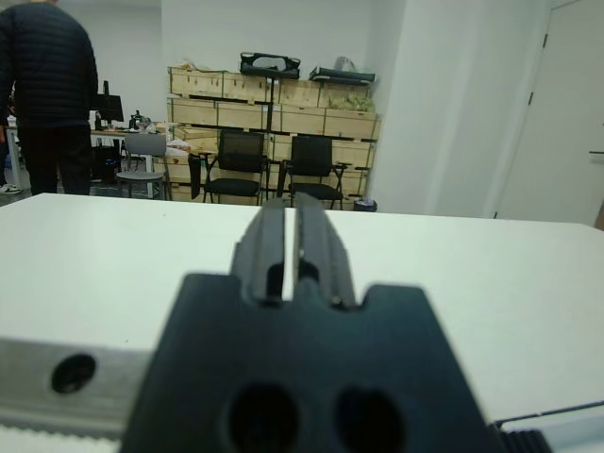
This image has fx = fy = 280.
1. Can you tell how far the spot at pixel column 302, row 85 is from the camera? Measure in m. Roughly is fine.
2.7 m
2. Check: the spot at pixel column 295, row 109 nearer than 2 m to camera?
No
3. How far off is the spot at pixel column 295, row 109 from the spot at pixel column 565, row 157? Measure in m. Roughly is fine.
2.2 m
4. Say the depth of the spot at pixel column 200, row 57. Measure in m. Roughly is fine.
2.8 m
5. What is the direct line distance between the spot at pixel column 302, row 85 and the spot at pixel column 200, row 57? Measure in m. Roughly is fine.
1.1 m
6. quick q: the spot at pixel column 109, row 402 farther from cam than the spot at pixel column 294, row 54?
No
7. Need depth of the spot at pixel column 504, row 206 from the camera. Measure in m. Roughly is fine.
2.4 m
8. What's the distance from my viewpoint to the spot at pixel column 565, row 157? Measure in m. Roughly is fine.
1.9 m
